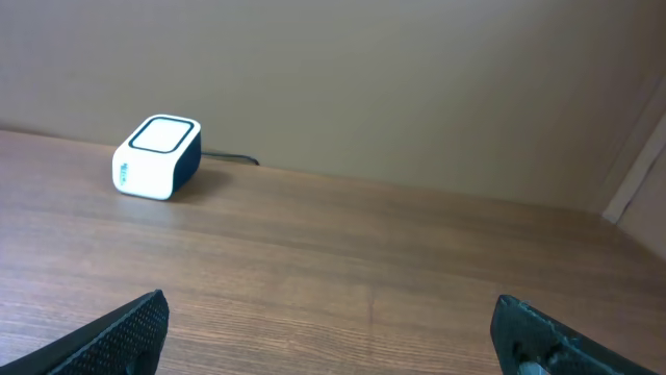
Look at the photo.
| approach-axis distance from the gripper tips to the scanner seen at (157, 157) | 36.2 cm |
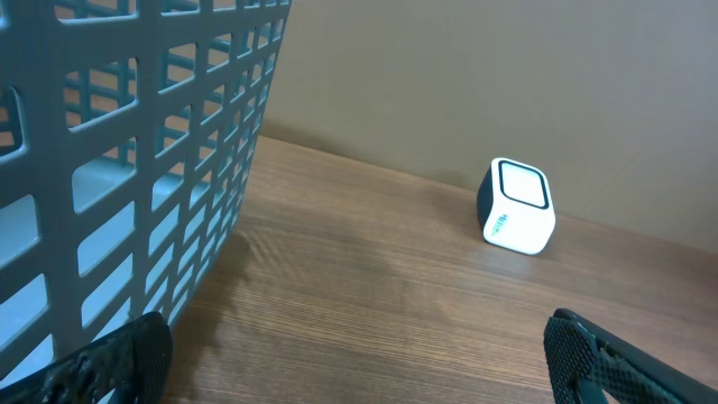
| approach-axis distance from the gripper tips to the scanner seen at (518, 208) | 36.0 cm |
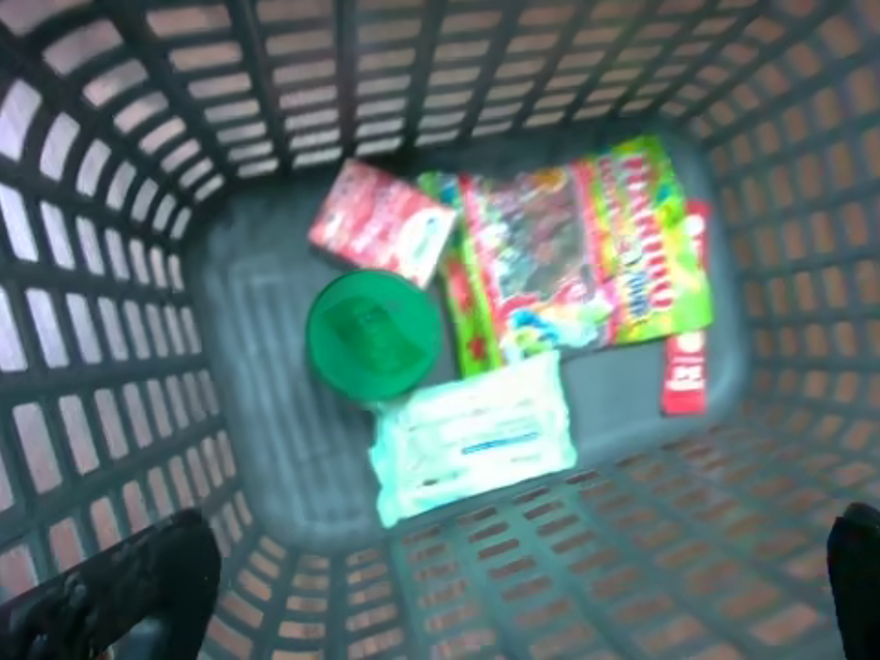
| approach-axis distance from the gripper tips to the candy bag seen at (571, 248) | 30.0 cm |
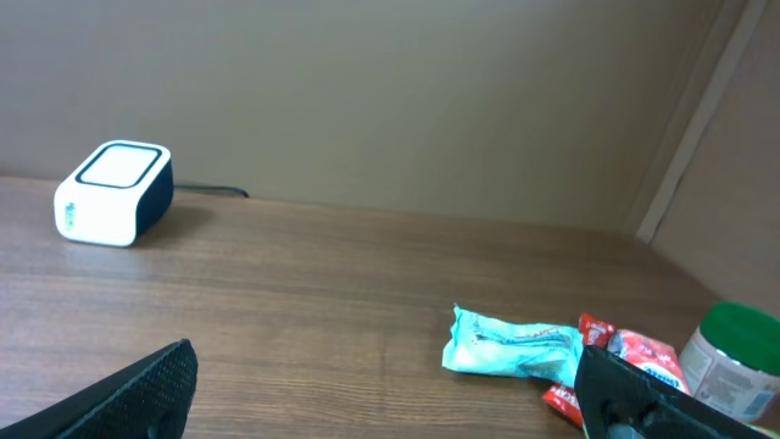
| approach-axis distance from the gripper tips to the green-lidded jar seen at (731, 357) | 18.0 cm |
